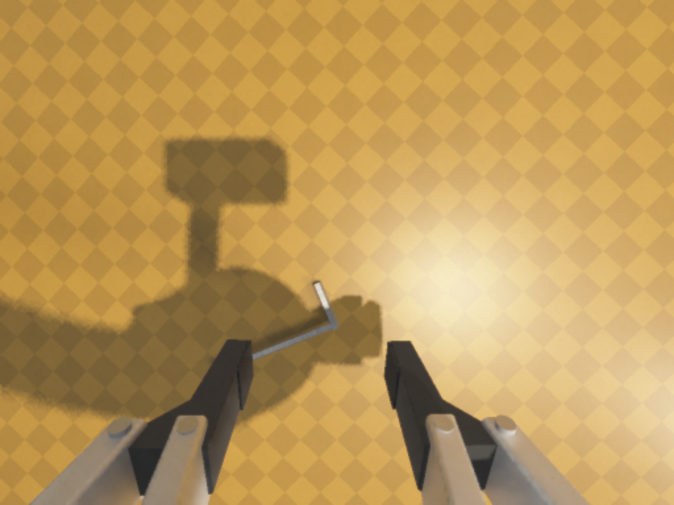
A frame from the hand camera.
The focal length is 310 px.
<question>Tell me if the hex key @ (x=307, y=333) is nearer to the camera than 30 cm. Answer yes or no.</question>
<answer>yes</answer>
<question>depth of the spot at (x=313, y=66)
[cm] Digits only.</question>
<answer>15.3</answer>
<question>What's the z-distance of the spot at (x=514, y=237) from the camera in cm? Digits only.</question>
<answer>15.2</answer>
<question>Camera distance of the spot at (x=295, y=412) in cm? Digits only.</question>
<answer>16.1</answer>
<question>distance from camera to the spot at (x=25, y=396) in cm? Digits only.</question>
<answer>16.7</answer>
